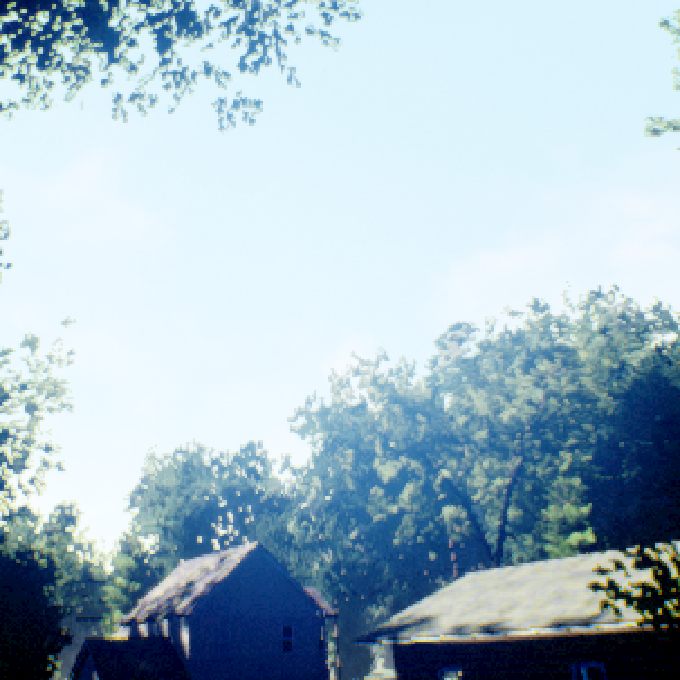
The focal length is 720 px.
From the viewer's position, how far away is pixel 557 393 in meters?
44.5

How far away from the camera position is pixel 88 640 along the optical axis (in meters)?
44.7

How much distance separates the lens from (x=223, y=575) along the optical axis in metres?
48.7

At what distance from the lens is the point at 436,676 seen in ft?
80.0

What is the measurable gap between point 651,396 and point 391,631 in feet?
66.0

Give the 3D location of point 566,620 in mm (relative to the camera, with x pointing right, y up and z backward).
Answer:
(5814, -7198, -19947)

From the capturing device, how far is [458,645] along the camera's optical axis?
941 inches

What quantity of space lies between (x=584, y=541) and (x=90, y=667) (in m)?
41.3

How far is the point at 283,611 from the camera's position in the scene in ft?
168

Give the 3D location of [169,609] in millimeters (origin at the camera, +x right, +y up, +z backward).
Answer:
(-11553, -17860, -49233)

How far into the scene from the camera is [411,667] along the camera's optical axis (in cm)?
2526

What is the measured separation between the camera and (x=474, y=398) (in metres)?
43.1

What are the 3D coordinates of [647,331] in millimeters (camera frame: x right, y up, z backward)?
(28803, 1122, -70383)

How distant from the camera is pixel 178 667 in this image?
45579 mm

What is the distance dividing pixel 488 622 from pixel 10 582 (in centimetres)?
1719

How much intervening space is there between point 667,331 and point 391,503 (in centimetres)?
4395
